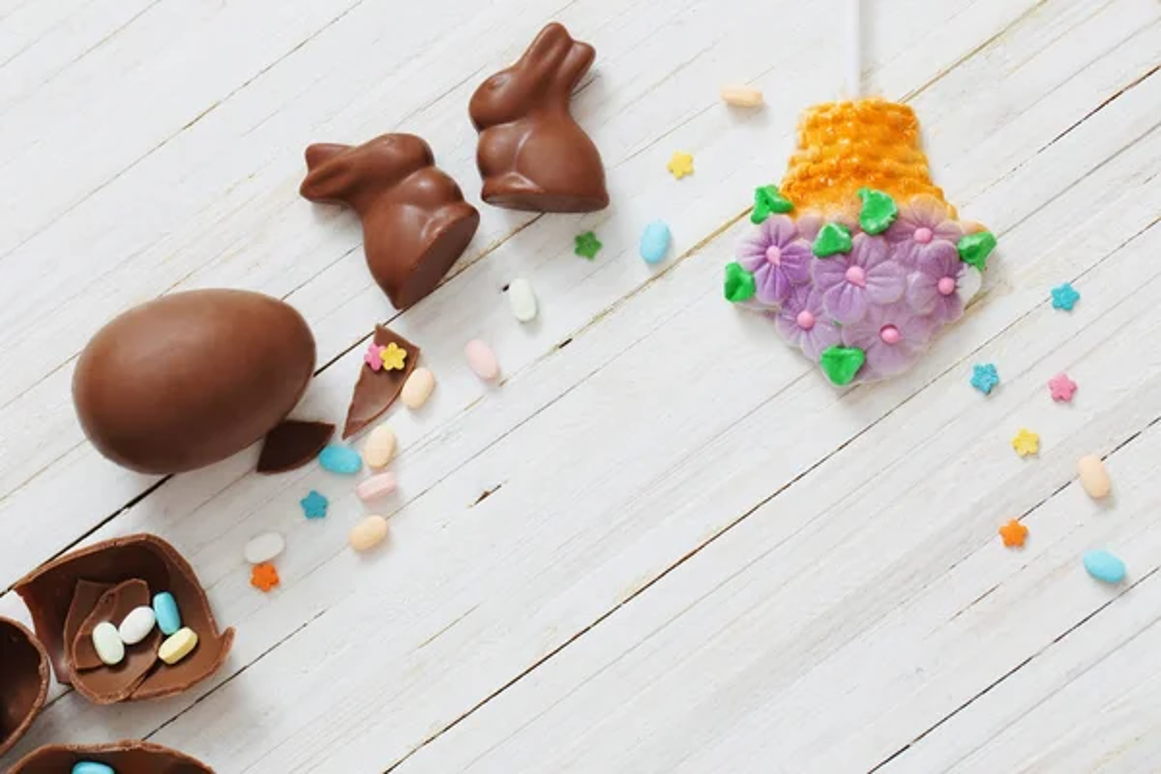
Relative to the camera, the decorated cookie located at [858, 246] sits at a depth of 60.7 centimetres.
The chocolate shard located at [115, 571] appears at a camera distance of 61.6 centimetres.
The decorated cookie located at [858, 246] lies at a distance from the purple icing flower located at [889, 339] of about 3.0 centimetres.
The distance from the camera to the purple icing flower located at [889, 339] comes out to 60.9 centimetres.
The chocolate egg located at [192, 378] appears at a camera distance of 58.1 centimetres.
The image puts the small chocolate bunny located at [538, 132] at a depth of 61.1 centimetres.
Relative to the camera, pixel [1158, 113] sits at a depth of 62.0 centimetres.
